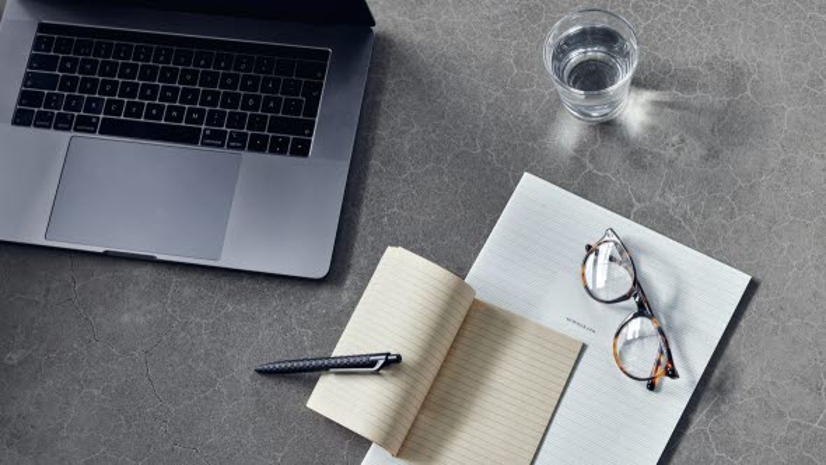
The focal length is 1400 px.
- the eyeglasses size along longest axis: 0.14 m
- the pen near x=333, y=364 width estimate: 0.01 m
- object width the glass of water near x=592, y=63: 0.08 m
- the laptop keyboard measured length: 0.28 m
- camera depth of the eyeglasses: 1.23 m
